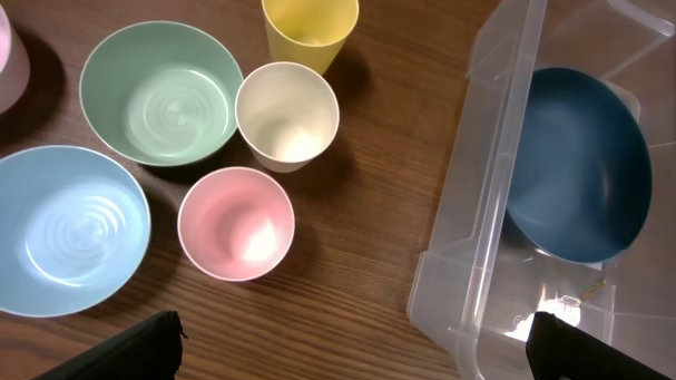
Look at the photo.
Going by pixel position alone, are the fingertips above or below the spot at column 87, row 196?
below

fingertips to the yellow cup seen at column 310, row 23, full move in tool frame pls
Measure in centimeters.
left by 4.6 centimeters, up by 7.3 centimeters, forward by 31.9 centimeters

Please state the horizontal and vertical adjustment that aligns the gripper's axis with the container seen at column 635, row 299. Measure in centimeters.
right by 31.4 centimeters, down by 20.5 centimeters

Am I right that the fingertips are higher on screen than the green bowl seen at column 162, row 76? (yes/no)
no

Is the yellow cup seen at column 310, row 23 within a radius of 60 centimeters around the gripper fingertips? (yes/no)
yes

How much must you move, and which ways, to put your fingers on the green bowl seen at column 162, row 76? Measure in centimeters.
left by 17.6 centimeters, up by 3.1 centimeters, forward by 26.9 centimeters

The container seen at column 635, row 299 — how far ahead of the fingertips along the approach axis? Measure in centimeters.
24.4 centimeters

